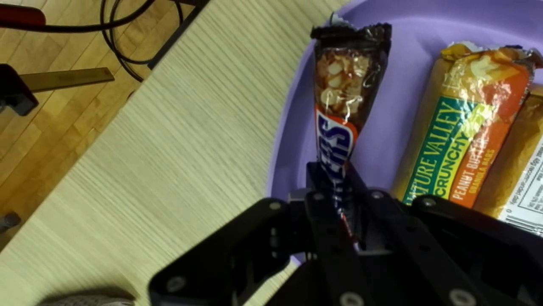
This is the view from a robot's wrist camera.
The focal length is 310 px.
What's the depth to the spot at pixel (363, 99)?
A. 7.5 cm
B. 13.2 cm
B.

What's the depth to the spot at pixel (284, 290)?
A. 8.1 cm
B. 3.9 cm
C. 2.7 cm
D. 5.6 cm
A.

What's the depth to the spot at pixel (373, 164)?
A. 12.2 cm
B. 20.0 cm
B.

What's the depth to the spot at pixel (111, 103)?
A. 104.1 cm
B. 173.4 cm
A.

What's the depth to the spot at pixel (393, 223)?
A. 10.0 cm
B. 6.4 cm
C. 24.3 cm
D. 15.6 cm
A.

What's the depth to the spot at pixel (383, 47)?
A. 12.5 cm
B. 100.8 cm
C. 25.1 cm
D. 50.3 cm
A.

